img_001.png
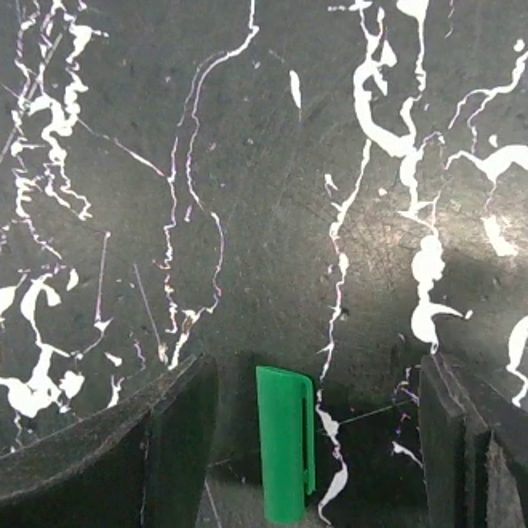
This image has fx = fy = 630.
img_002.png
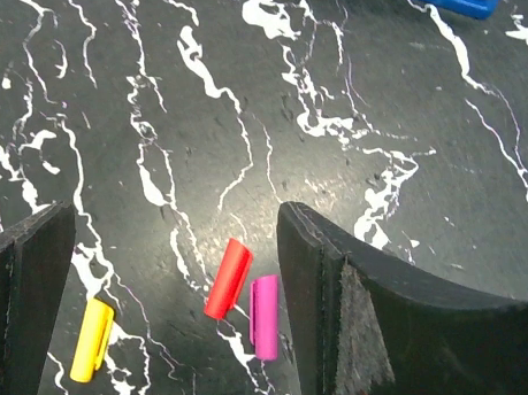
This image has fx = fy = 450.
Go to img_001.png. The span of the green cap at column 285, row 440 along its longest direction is 0.041 metres.
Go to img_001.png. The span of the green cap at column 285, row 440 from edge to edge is 0.015 metres.
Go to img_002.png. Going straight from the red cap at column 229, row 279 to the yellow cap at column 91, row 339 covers 0.080 metres.
